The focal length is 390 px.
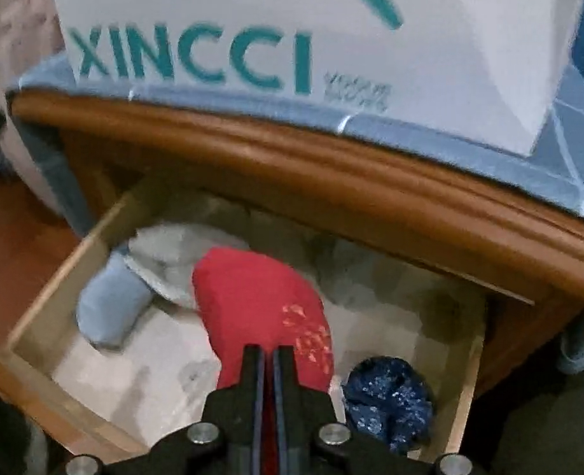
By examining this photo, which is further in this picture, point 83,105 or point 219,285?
point 83,105

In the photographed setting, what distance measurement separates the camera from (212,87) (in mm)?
207

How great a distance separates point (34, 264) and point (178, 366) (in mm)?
604

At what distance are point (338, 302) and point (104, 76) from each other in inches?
10.97

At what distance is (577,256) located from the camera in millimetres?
150

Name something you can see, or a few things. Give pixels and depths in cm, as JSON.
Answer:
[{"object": "light blue garment", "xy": [111, 307], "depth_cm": 32.2}, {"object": "grey garment", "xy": [172, 256], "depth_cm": 34.8}, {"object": "open wooden drawer", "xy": [44, 307], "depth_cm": 29.3}]

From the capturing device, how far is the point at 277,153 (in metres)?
0.190

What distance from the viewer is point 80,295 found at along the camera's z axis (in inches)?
12.76

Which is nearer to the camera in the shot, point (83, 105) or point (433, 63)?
point (433, 63)

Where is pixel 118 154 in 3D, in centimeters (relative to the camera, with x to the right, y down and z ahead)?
(-14.2, -6.9, 29.2)

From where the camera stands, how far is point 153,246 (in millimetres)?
345

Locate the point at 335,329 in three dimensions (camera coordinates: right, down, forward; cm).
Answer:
(4.2, 8.6, 35.9)

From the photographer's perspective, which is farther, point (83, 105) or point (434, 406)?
point (434, 406)

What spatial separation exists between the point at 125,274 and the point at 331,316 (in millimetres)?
199

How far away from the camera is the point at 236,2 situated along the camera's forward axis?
0.536 feet

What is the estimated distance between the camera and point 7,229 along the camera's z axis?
785 mm

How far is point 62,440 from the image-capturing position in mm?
171

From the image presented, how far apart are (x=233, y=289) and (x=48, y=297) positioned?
0.241 metres
